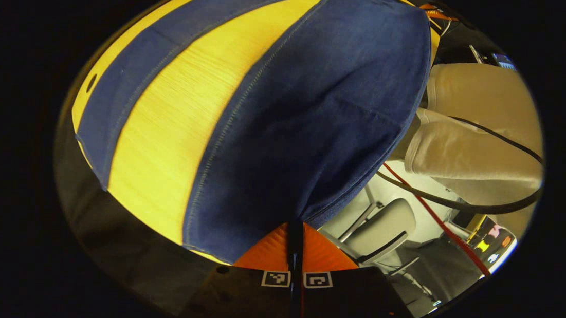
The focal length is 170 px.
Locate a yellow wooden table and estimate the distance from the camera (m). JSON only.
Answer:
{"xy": [175, 128], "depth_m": 0.179}

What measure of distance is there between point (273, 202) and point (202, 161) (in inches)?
4.26

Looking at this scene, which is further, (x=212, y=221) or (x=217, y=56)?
(x=212, y=221)

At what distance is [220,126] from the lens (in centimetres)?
18.2

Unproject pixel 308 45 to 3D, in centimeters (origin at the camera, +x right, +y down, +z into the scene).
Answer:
(2.5, -15.2, 14.8)

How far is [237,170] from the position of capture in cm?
19.6

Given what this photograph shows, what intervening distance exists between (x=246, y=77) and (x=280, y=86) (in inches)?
1.66

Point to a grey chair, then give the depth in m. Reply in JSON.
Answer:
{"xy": [381, 229], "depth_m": 0.629}

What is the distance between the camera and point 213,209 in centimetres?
21.0

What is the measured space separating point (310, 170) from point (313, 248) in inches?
3.97

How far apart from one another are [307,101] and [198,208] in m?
0.224

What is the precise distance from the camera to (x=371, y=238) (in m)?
0.635

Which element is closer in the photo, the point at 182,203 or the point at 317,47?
the point at 317,47

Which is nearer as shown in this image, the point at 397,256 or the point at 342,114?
the point at 342,114

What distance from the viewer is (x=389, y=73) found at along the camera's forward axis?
0.147m

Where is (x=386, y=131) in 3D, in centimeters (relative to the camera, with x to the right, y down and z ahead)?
(12.0, -3.8, 16.3)

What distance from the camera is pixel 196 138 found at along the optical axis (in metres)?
0.185

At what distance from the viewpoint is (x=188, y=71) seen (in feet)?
0.519

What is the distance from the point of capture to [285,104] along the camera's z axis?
0.173 meters
